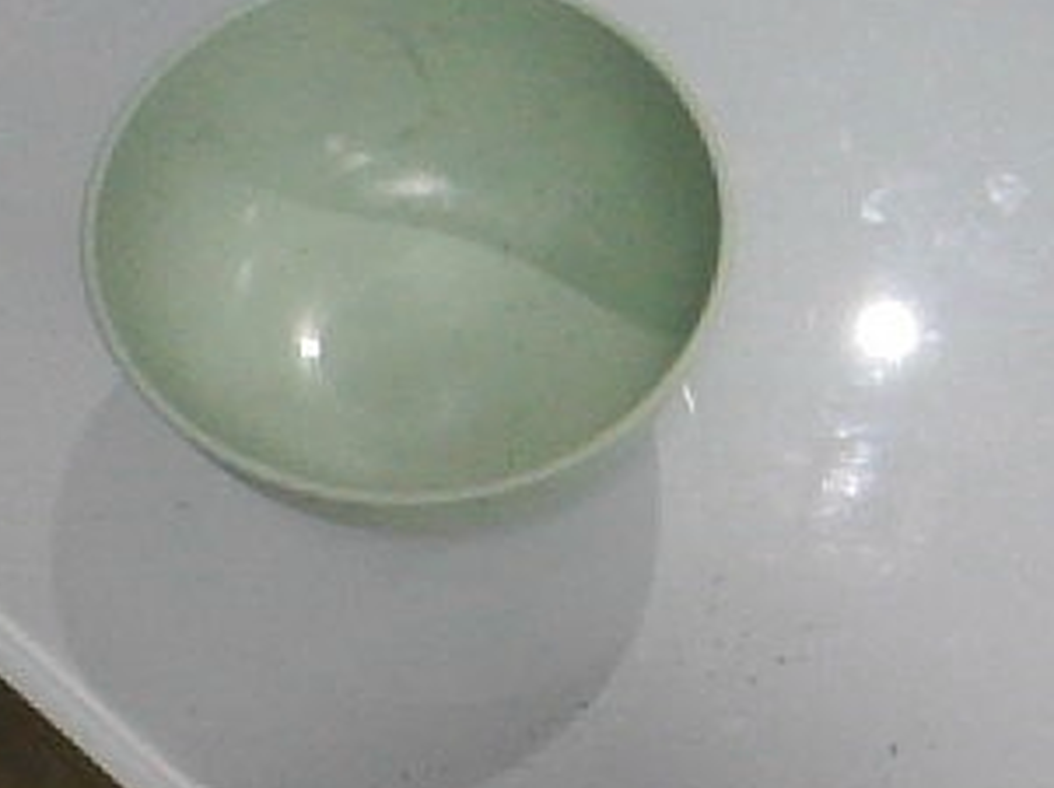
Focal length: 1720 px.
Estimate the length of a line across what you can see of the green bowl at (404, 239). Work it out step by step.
Actual span ~ 13.0 cm
Edges: (85, 239), (719, 239)
Span in the image = 719 - 85 = 634 px
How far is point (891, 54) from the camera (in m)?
0.46
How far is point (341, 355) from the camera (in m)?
0.41
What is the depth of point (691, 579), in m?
0.39
